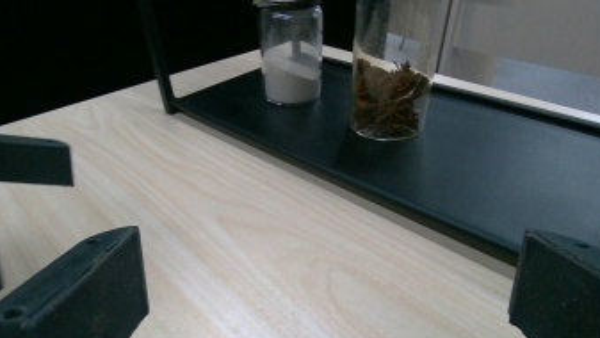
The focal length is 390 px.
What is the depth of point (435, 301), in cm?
20.6
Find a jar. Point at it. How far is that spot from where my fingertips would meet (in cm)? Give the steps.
Where the fingertips would meet: pixel (320, 236), depth ≈ 11.2 cm
Jar: pixel (291, 20), depth ≈ 33.4 cm
Ahead = object depth − fingertip depth = 33.4 − 11.2 = 22.2 cm
Right of the fingertips ≈ -0.8 cm
Down from the fingertips ≈ -17.4 cm
Distance = √(ahead² + right² + down²) = √(22.2² + (-0.8)² + (-17.4)²) = 28.2 cm
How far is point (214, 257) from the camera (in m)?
0.24
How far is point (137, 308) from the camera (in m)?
0.09
